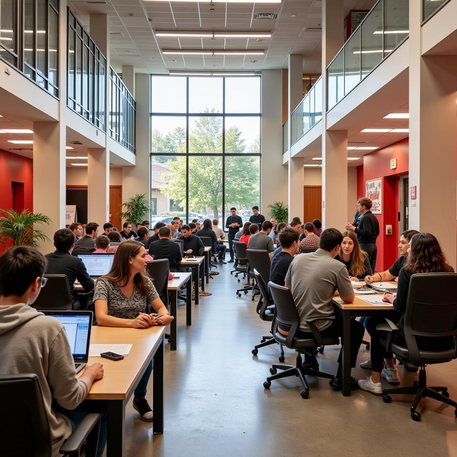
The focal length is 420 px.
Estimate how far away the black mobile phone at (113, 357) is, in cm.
217.4
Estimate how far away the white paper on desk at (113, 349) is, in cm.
230.7
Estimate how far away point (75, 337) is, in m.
1.976
